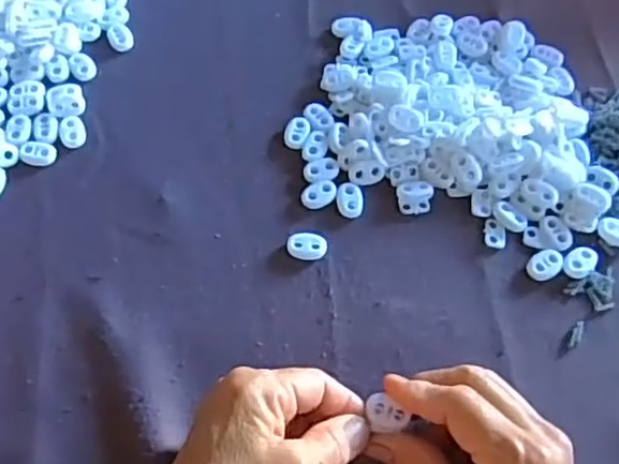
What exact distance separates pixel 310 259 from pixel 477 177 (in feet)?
0.376

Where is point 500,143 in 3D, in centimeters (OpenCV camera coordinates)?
(11.8, -5.5, 42.7)

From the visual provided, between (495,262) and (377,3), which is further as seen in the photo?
(377,3)

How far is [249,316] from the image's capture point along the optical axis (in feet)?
1.281

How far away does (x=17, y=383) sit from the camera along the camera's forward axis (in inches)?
14.52

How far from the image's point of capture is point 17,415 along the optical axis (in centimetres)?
36.1

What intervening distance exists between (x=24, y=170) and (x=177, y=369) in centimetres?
16.1

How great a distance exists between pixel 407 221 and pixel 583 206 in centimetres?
10.5

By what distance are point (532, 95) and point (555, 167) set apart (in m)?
0.055

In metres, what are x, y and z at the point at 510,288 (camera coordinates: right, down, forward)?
(0.115, 0.032, 0.405)

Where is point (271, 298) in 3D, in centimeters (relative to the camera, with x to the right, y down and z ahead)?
(-2.1, 3.7, 39.5)

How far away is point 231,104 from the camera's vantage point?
0.450 metres

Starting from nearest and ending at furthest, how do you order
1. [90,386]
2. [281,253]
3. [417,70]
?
[90,386] < [281,253] < [417,70]

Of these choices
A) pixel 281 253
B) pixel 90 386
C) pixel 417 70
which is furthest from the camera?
pixel 417 70

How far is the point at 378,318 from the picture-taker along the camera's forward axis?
0.393 m

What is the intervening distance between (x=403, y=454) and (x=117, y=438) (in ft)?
0.464

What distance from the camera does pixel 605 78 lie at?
47.4cm

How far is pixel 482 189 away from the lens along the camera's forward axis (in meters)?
0.426

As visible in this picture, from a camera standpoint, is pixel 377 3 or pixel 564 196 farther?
pixel 377 3

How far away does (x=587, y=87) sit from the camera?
47.0 cm

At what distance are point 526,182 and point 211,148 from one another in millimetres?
195

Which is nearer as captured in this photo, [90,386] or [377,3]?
[90,386]

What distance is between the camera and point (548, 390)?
381 mm
